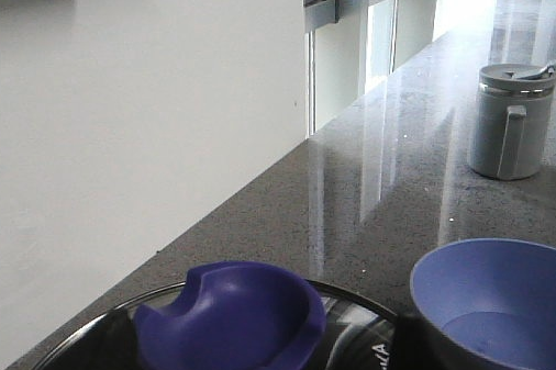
the light blue bowl near column 520, row 313 distance to camera: 434 millimetres
the grey canister near column 514, row 96 distance to camera: 623 millimetres
the grey canister near column 514, row 96 length estimate: 145 millimetres
